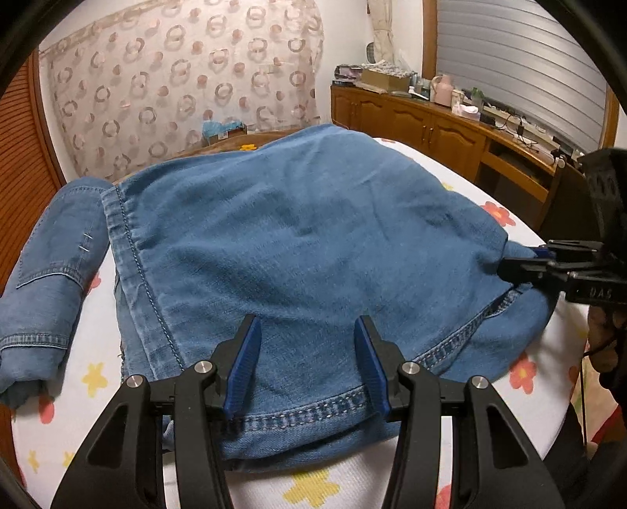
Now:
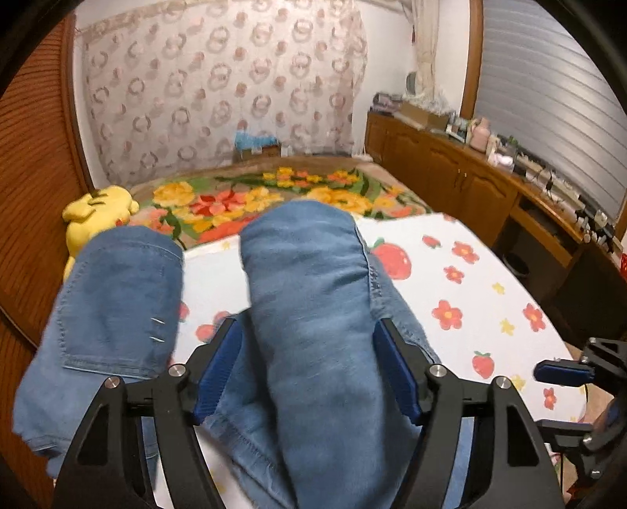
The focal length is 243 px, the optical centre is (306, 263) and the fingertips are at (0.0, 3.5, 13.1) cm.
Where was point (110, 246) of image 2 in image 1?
[64, 194]
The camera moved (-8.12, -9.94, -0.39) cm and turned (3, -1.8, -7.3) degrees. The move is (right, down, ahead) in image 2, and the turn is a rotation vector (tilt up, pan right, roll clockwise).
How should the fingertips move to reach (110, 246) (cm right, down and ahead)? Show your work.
In image 1: (64, 194)
Lens distortion: too large to triangulate
Depth ≈ 20.3 cm
Right of the camera ≈ -21.8 cm
Down from the camera ≈ -1.9 cm
Offset = (right, down, depth) - fingertips = (-21.8, -1.9, 20.3) - (0.0, 3.5, 13.1) = (-21.8, -5.4, 7.2) cm
Would the fingertips close on that exact spot? no
